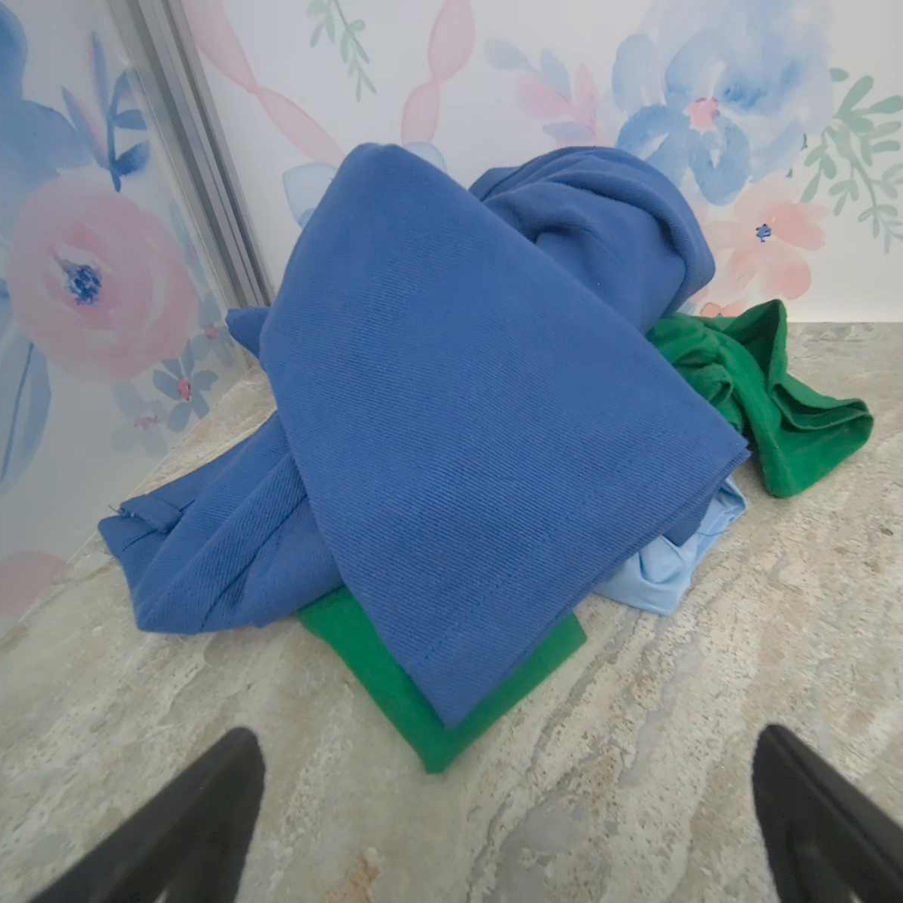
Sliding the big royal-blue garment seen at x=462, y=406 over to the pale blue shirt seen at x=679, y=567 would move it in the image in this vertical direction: down.
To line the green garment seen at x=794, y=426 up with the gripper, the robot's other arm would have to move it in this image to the left.
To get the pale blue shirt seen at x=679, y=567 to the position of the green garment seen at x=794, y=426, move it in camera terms 85 mm right, 61 mm up and 63 mm forward.
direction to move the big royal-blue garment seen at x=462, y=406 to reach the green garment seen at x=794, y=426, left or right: right
